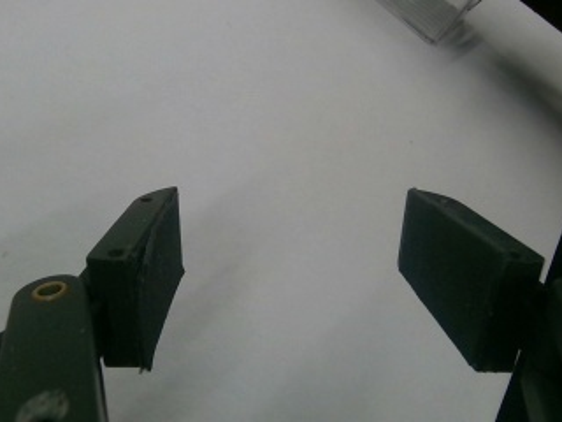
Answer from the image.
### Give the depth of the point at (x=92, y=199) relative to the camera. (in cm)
15

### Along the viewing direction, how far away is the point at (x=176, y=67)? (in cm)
21

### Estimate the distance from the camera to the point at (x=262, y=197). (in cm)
19

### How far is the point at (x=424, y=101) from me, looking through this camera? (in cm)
29

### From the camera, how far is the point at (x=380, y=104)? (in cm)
26

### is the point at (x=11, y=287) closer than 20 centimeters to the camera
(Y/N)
Y

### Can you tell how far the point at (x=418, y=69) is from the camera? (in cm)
31

